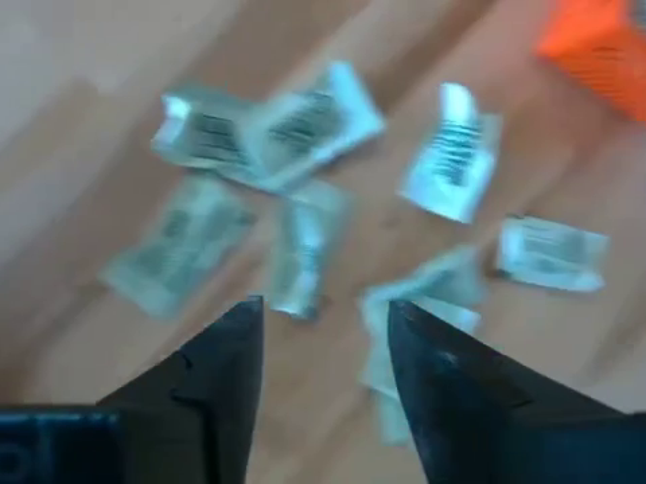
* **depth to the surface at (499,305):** 24 cm
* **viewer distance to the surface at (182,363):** 7 cm
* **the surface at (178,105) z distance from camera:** 18 cm
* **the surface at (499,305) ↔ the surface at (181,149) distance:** 18 cm
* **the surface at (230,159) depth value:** 19 cm
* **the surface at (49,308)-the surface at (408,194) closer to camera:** The surface at (49,308)
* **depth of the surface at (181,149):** 18 cm
